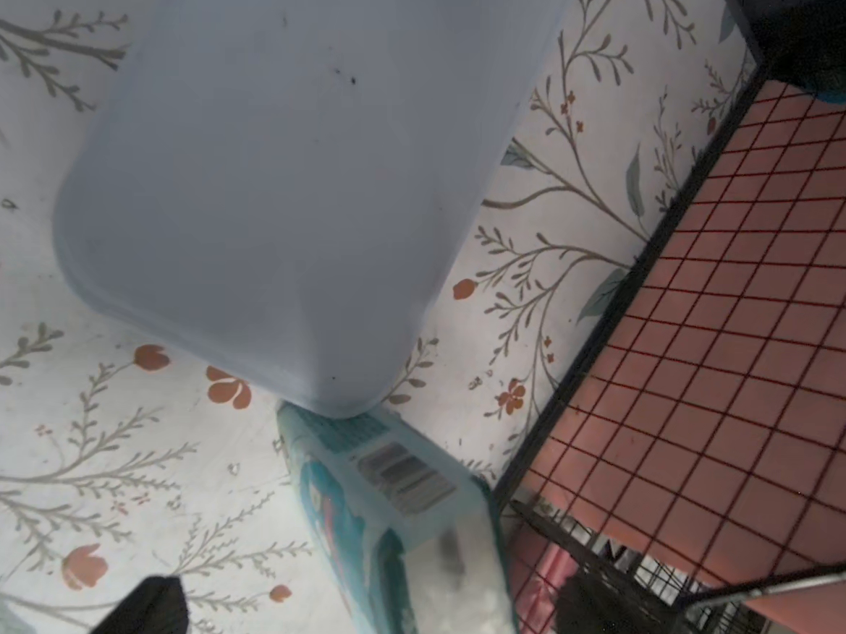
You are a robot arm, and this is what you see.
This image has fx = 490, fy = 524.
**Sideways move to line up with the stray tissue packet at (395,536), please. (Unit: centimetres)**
right by 0.6 cm

